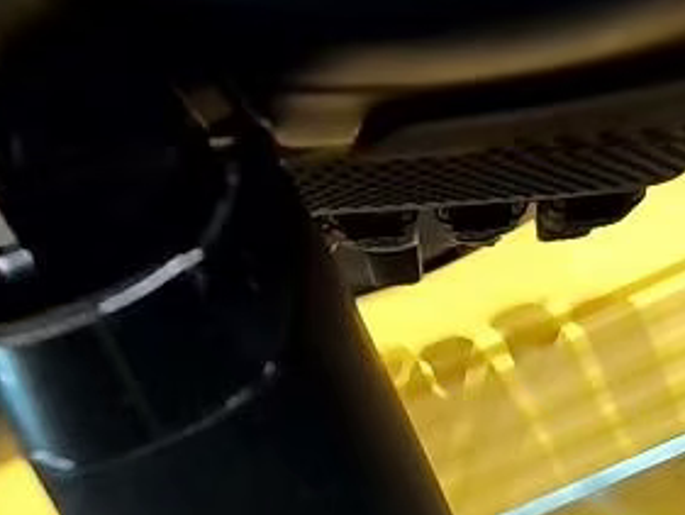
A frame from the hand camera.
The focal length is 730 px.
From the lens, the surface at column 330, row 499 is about 5.9 cm away.
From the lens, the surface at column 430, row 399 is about 19.1 cm away.
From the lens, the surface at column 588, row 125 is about 6.7 cm away.
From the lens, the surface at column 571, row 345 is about 18.7 cm away.
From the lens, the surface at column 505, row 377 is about 18.9 cm away.
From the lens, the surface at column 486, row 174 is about 7.7 cm away.
